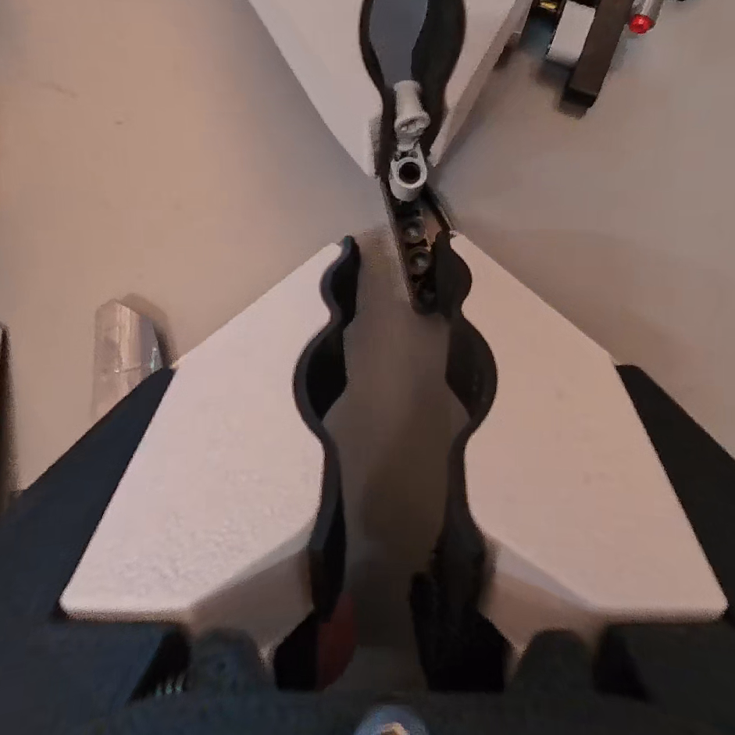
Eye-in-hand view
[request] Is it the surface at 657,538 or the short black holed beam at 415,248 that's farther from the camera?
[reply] The more distant is the short black holed beam at 415,248.
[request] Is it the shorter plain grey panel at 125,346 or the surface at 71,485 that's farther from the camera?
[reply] The more distant is the shorter plain grey panel at 125,346.
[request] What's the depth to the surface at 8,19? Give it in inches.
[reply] It's about 6.3 in away.
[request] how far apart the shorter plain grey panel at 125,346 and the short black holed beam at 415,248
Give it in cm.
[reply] About 7.0 cm, straight-line.
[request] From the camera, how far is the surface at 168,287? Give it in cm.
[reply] 15.4 cm.
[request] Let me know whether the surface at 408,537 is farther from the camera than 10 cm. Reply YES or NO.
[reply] YES.
